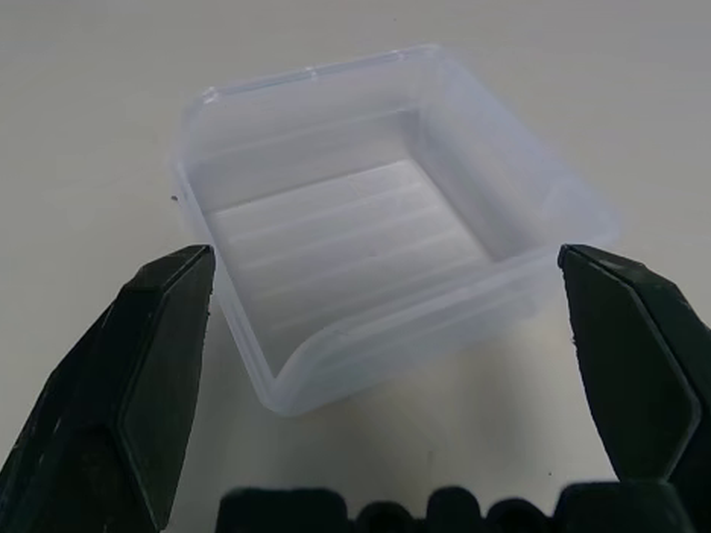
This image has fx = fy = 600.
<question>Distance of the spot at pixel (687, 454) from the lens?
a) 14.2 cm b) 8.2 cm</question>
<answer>b</answer>
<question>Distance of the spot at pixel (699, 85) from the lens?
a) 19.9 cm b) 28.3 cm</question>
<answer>b</answer>
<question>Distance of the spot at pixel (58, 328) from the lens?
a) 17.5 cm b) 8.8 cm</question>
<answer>a</answer>
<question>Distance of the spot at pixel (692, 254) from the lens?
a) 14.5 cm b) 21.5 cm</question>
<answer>b</answer>
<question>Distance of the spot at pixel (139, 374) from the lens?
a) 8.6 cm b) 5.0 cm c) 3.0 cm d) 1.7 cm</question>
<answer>a</answer>
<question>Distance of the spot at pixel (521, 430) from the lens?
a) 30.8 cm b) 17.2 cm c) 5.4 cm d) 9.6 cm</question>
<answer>b</answer>
